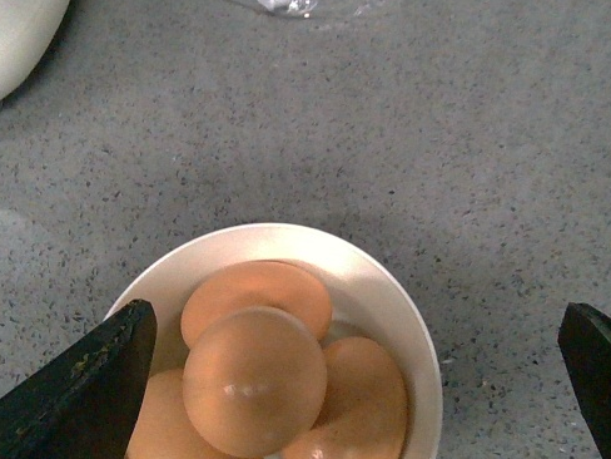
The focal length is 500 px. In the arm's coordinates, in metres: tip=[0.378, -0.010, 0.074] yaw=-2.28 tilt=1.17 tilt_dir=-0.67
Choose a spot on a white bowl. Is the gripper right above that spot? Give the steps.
White bowl: at (372, 304)
Where the gripper would land: (347, 409)
Gap right in the picture ≈ 0.010 m
Gap up in the picture ≈ 0.040 m
Picture right, in the arm's axes = (cos(yaw), sin(yaw)) = (cos(-2.28), sin(-2.28)) = (-0.651, -0.759)
Picture up, in the arm's axes = (-sin(yaw), cos(yaw)) = (0.759, -0.651)
Move = gap right * picture right + gap up * picture up = 0.010 * (-0.651, -0.759) + 0.040 * (0.759, -0.651) = (0.024, -0.034) m
Goal = tip + move = (0.378, -0.010) + (0.024, -0.034) = (0.402, -0.044) m
Distance to move = sqrt(0.024^2 + (-0.034)^2) = 0.042 m
Lined up (within 0.02 m)? 0.042 >= 0.02, so no
